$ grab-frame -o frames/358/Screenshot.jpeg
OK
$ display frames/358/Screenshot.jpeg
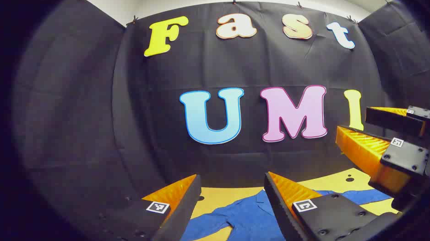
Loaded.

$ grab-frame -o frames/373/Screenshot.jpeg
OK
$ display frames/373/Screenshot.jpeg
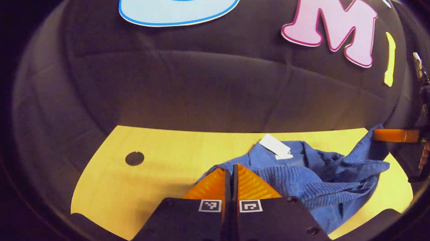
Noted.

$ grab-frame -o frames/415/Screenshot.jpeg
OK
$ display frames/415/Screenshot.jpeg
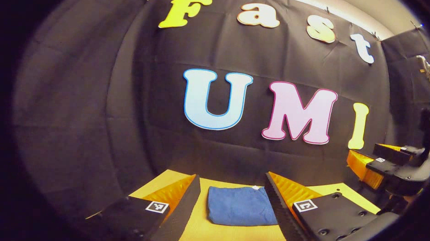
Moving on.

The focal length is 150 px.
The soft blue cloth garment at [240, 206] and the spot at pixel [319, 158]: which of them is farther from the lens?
The spot at pixel [319, 158]
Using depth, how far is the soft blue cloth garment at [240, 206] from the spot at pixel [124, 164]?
Roughly 0.637 meters
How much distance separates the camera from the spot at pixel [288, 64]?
Roughly 0.567 meters
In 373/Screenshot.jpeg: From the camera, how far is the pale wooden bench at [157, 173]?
Roughly 0.324 meters
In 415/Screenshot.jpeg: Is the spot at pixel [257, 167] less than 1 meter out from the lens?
Yes
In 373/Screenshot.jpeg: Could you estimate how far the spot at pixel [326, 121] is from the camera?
Roughly 0.440 meters
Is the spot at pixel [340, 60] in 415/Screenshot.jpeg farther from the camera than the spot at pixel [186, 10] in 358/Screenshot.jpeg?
No
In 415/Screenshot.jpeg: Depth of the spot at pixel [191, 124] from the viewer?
Roughly 0.638 meters
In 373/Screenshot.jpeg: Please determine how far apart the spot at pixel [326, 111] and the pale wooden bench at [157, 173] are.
Roughly 0.561 meters
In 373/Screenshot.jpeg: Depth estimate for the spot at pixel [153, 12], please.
Roughly 0.180 meters
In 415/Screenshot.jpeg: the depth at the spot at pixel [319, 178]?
Roughly 0.566 meters
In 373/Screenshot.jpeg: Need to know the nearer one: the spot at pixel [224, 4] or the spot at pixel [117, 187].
The spot at pixel [224, 4]
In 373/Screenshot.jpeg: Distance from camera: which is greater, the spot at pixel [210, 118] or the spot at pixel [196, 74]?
The spot at pixel [210, 118]
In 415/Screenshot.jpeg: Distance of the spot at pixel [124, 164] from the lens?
Roughly 0.677 meters
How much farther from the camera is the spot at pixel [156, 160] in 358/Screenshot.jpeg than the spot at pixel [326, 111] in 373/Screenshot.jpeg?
0.392 meters
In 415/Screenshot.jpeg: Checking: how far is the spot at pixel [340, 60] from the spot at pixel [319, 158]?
Roughly 0.642 meters
